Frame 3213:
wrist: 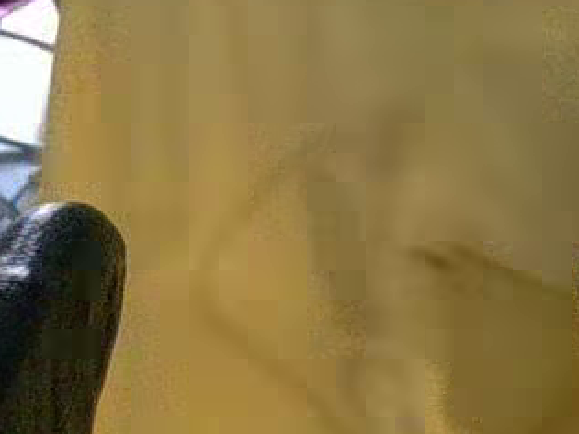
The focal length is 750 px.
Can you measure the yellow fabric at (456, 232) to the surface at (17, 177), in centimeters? 111.6 cm.
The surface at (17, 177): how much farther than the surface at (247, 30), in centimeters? 97.4 cm.
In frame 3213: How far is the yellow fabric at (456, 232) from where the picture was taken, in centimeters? 24.5 cm.
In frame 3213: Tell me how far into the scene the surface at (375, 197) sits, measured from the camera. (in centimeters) 26.0 cm.
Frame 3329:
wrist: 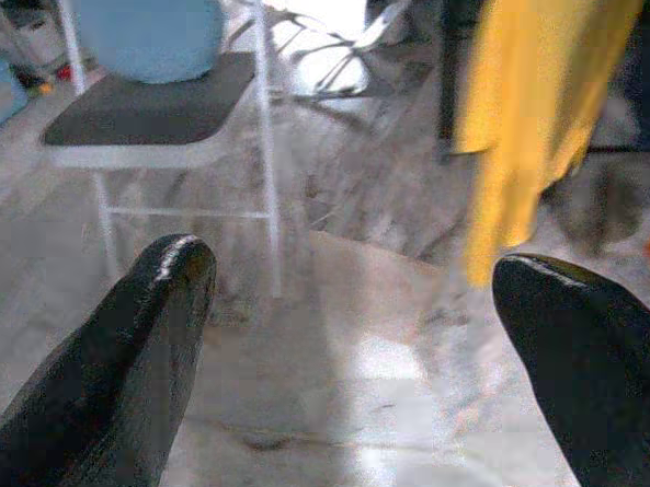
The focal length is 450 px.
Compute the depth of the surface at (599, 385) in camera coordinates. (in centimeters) 6.9 cm.
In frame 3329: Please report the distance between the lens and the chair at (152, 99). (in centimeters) 80.1 cm.
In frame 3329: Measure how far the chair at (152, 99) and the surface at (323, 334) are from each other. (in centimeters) 54.9 cm.
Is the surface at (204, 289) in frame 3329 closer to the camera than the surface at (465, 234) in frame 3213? Yep.
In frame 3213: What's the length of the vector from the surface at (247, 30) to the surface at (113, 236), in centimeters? 18.0 cm.
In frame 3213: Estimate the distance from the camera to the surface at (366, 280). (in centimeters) 27.0 cm.
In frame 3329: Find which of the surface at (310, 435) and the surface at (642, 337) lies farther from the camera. The surface at (310, 435).
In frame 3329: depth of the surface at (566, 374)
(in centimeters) 7.8 cm.
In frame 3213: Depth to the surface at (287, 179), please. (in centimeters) 27.4 cm.
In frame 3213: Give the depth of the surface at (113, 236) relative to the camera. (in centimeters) 9.9 cm.
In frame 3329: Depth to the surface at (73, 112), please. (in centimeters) 80.8 cm.
